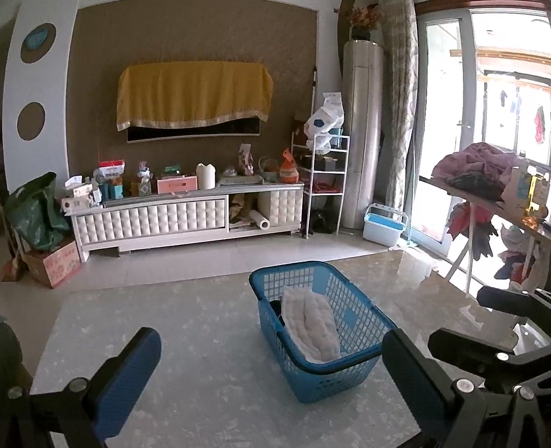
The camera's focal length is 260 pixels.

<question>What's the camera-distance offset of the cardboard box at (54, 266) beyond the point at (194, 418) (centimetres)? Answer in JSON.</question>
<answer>{"estimate_cm": 84.7}</answer>
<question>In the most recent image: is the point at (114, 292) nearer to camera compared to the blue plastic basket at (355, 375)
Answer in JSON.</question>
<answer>{"estimate": false}</answer>
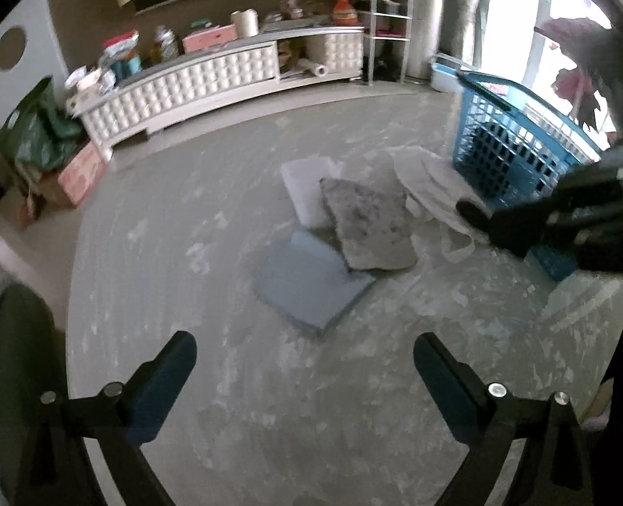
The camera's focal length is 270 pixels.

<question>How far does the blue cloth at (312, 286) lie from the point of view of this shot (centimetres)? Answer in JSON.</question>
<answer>{"estimate_cm": 21.6}</answer>
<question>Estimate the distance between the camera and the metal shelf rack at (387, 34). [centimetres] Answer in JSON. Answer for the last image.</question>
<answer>{"estimate_cm": 122.5}</answer>
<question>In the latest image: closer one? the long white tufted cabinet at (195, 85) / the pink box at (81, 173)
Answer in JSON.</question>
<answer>{"estimate": "pink box"}</answer>
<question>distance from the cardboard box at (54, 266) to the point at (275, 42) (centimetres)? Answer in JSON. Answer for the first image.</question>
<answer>{"estimate_cm": 225.1}</answer>
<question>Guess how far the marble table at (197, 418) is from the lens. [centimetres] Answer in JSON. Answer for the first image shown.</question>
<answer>{"estimate_cm": 30.8}</answer>
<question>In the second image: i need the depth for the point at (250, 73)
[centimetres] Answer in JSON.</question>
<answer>{"estimate_cm": 118.7}</answer>
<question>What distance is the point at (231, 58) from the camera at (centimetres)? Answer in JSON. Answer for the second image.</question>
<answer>{"estimate_cm": 107.0}</answer>
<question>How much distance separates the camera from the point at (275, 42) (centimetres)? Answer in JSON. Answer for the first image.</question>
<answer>{"estimate_cm": 175.0}</answer>
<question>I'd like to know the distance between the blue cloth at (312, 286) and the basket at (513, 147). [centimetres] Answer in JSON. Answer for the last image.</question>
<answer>{"estimate_cm": 24.4}</answer>
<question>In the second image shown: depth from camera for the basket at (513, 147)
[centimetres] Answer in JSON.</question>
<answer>{"estimate_cm": 19.7}</answer>
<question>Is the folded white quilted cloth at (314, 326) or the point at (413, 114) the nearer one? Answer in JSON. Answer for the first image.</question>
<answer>{"estimate": "folded white quilted cloth at (314, 326)"}</answer>
